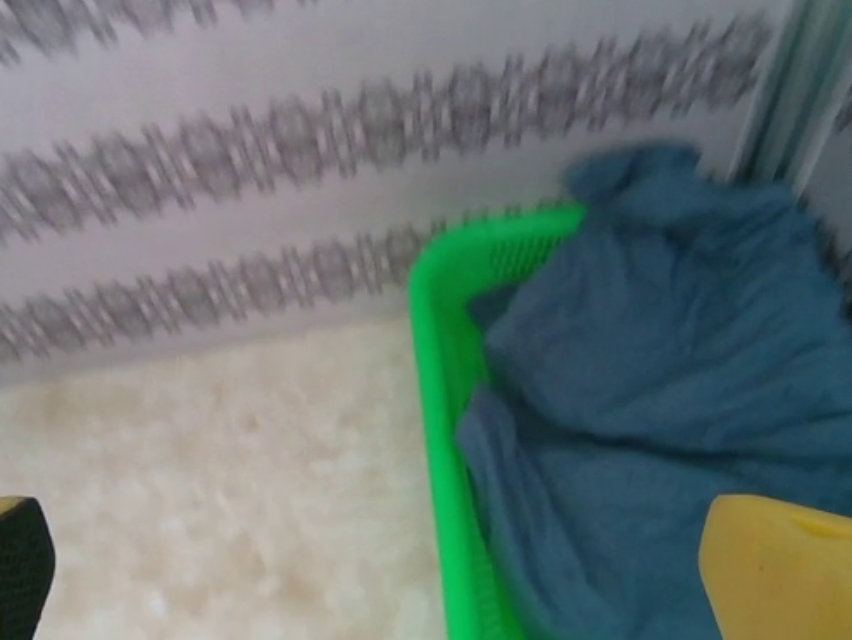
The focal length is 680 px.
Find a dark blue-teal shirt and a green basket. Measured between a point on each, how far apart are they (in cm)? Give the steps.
Dark blue-teal shirt: pixel (666, 406), depth ≈ 44.6 cm
Green basket: pixel (440, 425), depth ≈ 42.6 cm
Gap across the image ≈ 15.2 cm
Depth gap = 44.6 − 42.6 = 2.0 cm
Distance = √(gap across the image² + depth gap²) = √(15.2² + 2.0²) = 15.3 cm
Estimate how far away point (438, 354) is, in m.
0.468
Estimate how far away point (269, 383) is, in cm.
58.1
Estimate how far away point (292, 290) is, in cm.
56.9
